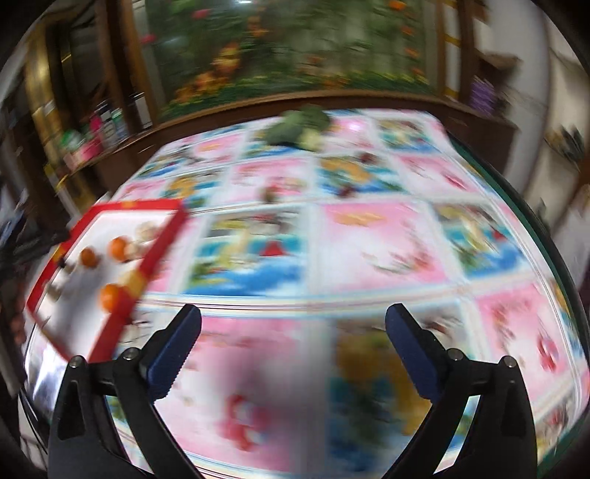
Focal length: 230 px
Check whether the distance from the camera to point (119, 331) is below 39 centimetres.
yes
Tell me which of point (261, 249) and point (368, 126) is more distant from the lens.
point (368, 126)
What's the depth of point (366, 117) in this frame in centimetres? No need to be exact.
43
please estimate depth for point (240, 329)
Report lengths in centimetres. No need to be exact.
17
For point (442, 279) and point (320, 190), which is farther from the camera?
point (320, 190)
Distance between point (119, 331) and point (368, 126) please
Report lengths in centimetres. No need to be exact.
54
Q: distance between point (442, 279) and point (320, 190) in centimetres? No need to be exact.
19
